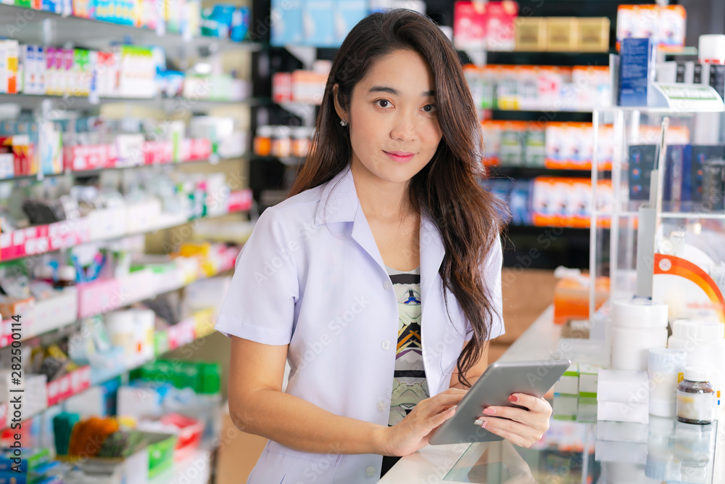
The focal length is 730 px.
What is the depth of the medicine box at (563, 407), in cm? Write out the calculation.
Endpoints: (565, 394), (565, 420)
Actual span: about 6.0 cm
Span in pixels = 420 - 394 = 26 px
Distance from the camera = focal length * actual span / span in pixels = 730 * 6.0 / 26 = 168.5 cm
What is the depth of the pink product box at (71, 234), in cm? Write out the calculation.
Endpoints: (48, 237), (90, 228)
Actual span: about 17.5 cm
Span in pixels = sqrt((90 - 48)^2 + (237 - 228)^2) = 43 px
Distance from the camera = focal length * actual span / span in pixels = 730 * 17.5 / 43 = 297.1 cm
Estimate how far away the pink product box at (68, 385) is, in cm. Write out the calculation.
Endpoints: (47, 395), (90, 374)
Actual span: about 20.1 cm
Span in pixels = sqrt((90 - 47)^2 + (395 - 374)^2) = 48 px
Distance from the camera = focal length * actual span / span in pixels = 730 * 20.1 / 48 = 305.7 cm
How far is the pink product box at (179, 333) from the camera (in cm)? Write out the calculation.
Endpoints: (193, 318), (169, 349)
Actual span: about 21.2 cm
Span in pixels = sqrt((193 - 169)^2 + (349 - 318)^2) = 39 px
Distance from the camera = focal length * actual span / span in pixels = 730 * 21.2 / 39 = 396.8 cm
